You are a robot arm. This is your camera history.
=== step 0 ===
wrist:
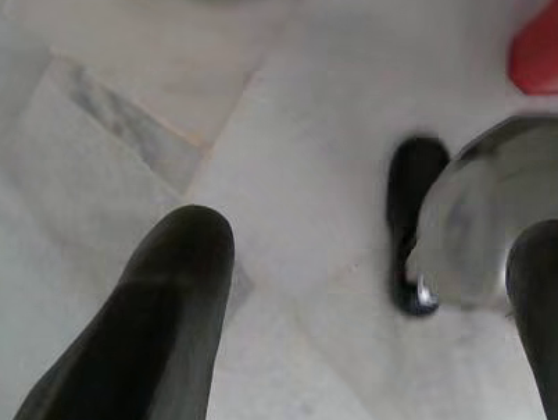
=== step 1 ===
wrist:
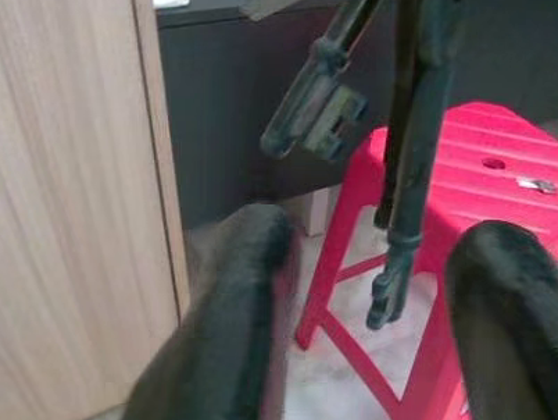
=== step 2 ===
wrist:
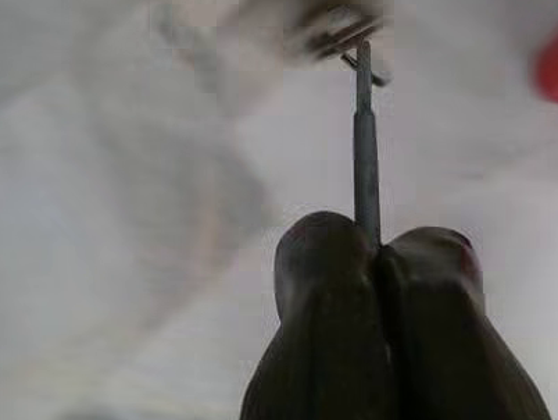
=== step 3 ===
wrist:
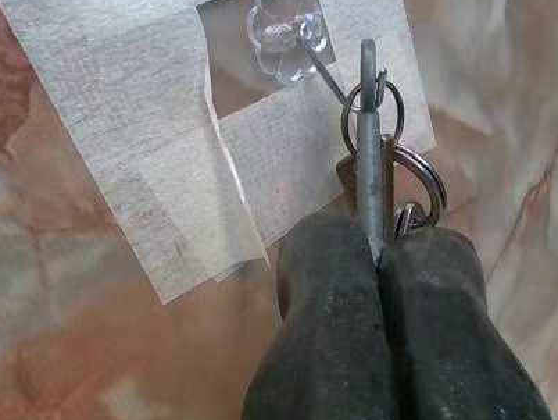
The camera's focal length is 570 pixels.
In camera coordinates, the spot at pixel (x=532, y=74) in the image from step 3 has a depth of 0.195 metres.
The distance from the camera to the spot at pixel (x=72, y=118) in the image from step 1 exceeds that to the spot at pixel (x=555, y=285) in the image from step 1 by 0.431 metres.
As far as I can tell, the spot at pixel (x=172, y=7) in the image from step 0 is 0.634 metres from the camera.
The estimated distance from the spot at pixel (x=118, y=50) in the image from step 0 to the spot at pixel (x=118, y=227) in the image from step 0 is 0.198 metres.
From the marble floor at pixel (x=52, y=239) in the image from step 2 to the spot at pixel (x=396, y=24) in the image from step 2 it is 0.550 metres.
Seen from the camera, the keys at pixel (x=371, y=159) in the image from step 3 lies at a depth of 0.122 metres.
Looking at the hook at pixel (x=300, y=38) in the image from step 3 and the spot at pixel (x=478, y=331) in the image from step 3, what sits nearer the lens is the spot at pixel (x=478, y=331) in the image from step 3.
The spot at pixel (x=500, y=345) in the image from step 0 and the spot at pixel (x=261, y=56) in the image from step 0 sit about 0.411 metres from each other.
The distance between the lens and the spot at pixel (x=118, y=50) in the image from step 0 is 0.648 metres.
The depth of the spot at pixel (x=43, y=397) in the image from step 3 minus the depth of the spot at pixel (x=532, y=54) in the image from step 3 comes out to -0.091 metres.
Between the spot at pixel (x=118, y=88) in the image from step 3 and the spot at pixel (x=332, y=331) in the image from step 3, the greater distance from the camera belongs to the spot at pixel (x=118, y=88) in the image from step 3.
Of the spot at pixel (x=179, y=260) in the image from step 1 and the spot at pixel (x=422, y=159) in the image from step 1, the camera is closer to the spot at pixel (x=422, y=159) in the image from step 1.
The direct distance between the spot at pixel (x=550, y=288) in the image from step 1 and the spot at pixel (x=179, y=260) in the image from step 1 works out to 0.628 metres.
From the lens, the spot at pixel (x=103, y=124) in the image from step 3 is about 0.101 metres away.
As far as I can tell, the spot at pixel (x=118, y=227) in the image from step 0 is 0.670 metres from the camera.
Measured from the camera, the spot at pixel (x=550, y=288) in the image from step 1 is 0.079 metres away.
